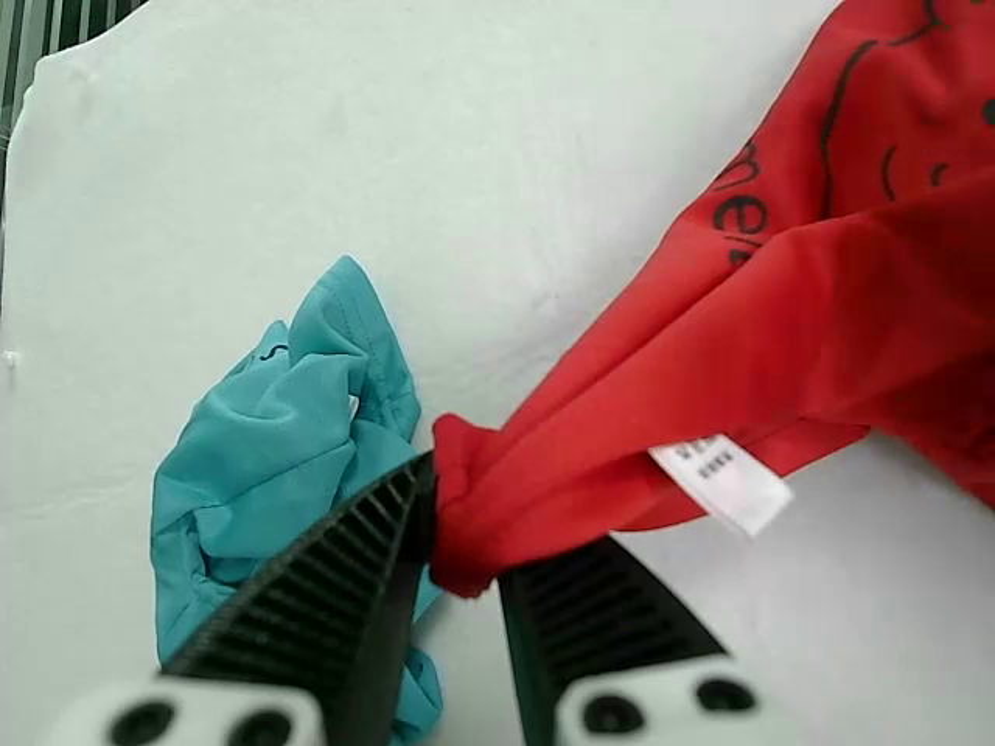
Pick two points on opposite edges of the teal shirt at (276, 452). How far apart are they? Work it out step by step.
Physical size ≈ 12.6 cm
Edge pixels: (154, 569), (396, 339)
Size in the image = √((396 − 154)² + (569 − 339)²) = 334 px
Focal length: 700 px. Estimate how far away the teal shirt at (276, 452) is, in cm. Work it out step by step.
Distance from the camera = focal length × physical size ÷ size in the image = 700 × 12.6 ÷ 334 = 26.4 cm
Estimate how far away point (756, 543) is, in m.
0.22
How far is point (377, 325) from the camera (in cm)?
29.6
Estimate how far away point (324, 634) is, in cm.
9.0
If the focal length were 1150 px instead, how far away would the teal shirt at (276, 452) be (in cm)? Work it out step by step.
Distance from the camera = focal length × physical size ÷ size in the image = 1150 × 12.6 ÷ 334 = 43.4 cm
